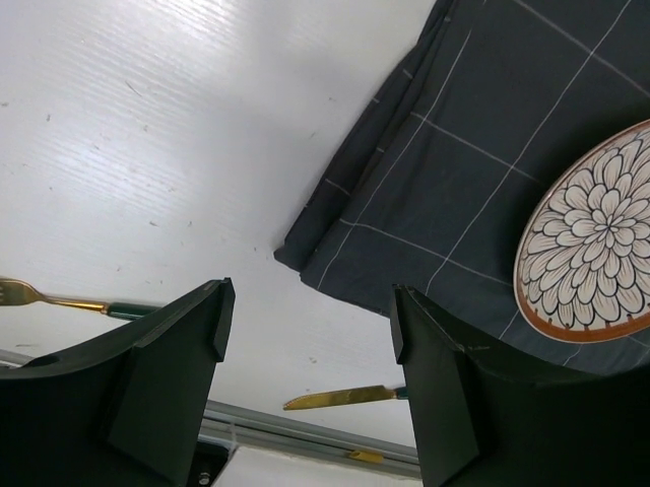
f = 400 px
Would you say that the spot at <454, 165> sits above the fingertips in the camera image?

yes

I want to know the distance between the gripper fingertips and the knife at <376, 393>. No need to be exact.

30 cm

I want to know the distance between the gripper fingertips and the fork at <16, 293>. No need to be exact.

27 cm

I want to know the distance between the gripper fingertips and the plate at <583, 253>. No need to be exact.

31 cm

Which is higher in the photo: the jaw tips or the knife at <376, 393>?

the jaw tips

